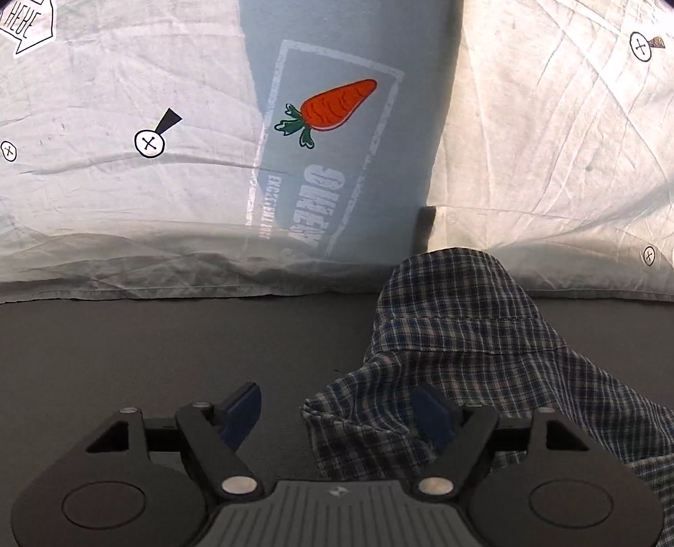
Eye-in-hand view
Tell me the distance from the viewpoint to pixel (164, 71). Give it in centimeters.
18.9
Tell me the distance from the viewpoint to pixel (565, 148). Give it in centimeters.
22.5
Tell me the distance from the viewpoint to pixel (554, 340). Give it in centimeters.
21.4
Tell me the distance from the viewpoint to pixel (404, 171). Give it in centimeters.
24.9
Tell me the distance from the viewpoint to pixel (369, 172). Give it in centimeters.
24.9
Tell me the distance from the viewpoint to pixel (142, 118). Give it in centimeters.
21.3
